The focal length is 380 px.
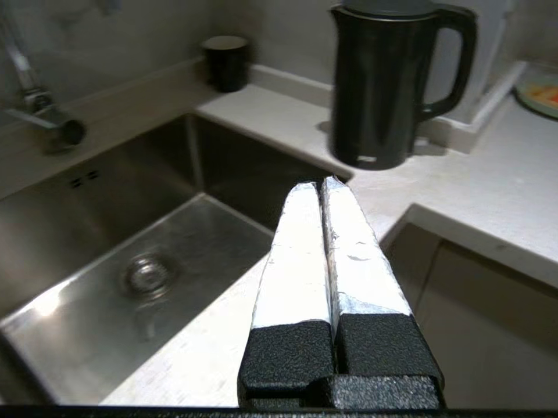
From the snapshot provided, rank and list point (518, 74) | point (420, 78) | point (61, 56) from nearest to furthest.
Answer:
point (420, 78)
point (61, 56)
point (518, 74)

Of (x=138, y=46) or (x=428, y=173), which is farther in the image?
(x=138, y=46)

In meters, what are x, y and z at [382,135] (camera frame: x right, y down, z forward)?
(0.156, -0.111, 0.569)

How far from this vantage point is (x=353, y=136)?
582 millimetres

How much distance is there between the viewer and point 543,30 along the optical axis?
82.0 centimetres

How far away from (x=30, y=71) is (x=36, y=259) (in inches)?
12.00

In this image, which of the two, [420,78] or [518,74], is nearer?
[420,78]

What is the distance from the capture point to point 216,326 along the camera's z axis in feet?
1.336

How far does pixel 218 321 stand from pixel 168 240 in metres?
0.412

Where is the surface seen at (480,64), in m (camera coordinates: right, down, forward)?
(0.307, -0.220, 0.570)

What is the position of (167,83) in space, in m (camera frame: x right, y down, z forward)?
(-0.237, -0.265, 0.804)

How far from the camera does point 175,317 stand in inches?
25.80

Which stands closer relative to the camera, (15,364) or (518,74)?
(15,364)

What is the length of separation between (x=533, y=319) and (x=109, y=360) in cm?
64.0

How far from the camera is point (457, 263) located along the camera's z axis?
545mm

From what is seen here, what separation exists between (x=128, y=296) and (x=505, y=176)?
2.212ft

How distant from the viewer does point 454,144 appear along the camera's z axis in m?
0.647

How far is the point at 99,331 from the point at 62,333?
60 millimetres

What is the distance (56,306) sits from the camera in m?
0.661

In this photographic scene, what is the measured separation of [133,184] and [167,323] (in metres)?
0.277

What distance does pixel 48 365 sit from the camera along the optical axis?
1.929ft

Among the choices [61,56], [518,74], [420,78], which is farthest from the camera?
[518,74]

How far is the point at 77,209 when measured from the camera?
66.4cm
